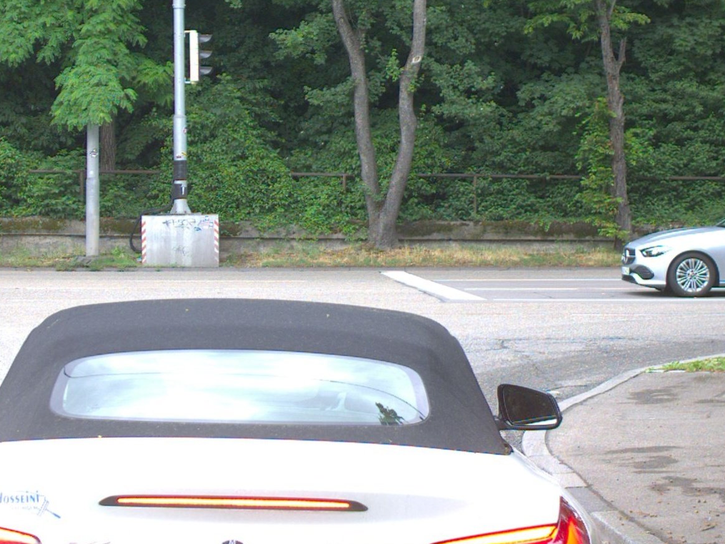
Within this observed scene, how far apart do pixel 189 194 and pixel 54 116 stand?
3566 mm

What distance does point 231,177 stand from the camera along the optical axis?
135ft

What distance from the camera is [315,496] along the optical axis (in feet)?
15.7

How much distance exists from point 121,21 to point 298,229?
16.8ft

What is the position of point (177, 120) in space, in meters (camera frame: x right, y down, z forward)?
(-3.58, -2.92, 41.36)

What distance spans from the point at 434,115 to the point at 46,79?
851cm

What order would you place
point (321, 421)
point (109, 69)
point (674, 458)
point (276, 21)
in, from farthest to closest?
point (276, 21) → point (109, 69) → point (674, 458) → point (321, 421)

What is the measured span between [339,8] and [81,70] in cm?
608

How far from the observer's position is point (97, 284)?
33.5 metres

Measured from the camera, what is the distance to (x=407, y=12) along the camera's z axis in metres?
40.6

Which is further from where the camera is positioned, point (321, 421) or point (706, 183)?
point (706, 183)

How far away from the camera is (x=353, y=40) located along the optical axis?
40947 mm

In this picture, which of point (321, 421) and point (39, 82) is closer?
point (321, 421)

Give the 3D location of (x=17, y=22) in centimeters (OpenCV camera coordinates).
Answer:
(-657, -471, 4055)

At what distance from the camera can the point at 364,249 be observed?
133 feet

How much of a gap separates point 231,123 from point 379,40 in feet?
10.8

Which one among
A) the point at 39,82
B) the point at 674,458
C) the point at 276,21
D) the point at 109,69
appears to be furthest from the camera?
the point at 276,21

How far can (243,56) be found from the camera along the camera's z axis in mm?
43440

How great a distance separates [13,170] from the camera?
40.8m

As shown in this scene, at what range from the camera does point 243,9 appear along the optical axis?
4438 cm

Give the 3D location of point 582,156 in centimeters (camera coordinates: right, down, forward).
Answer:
(423, -221, 4150)

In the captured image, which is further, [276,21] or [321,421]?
[276,21]

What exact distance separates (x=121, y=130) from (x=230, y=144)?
2.27m
